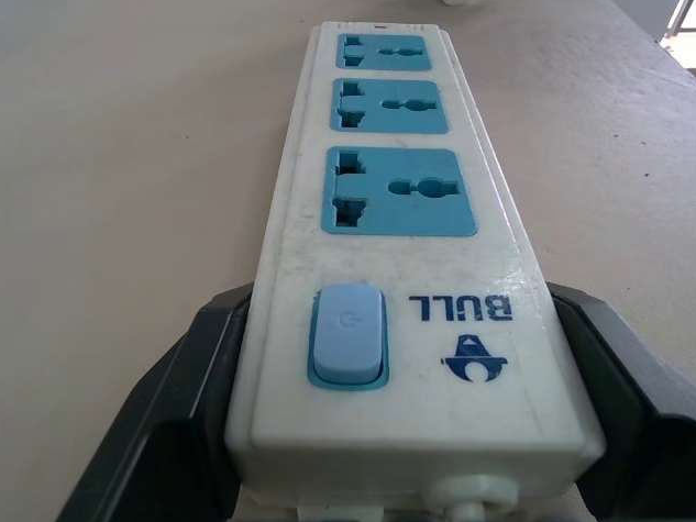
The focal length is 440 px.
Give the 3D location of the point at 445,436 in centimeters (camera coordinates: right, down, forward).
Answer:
(1.4, 2.5, 6.2)

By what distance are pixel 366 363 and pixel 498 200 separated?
54 mm

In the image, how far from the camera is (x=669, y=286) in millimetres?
122

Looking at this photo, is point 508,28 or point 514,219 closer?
point 514,219

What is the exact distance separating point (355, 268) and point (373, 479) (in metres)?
0.04

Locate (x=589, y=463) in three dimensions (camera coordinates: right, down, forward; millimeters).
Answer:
(37, 31, 65)

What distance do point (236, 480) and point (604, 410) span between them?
0.193ft

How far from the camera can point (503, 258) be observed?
0.281 ft

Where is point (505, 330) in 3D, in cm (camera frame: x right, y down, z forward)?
(2.7, 1.2, 7.4)

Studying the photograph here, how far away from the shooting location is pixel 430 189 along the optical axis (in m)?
0.10

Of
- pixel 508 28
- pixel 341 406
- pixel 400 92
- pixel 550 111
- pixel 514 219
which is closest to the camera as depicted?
pixel 341 406

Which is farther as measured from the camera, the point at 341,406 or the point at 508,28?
the point at 508,28

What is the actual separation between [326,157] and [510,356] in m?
0.07

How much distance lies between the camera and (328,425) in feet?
0.21

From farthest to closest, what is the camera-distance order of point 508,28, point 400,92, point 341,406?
point 508,28, point 400,92, point 341,406

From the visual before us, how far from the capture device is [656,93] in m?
0.20

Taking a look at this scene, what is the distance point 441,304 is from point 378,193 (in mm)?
33

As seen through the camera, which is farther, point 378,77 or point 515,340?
point 378,77

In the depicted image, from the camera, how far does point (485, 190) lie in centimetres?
10.1

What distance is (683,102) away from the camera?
19.1 cm

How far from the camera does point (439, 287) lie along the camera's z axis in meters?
0.08

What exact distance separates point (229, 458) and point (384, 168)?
72mm

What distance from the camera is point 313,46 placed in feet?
0.55
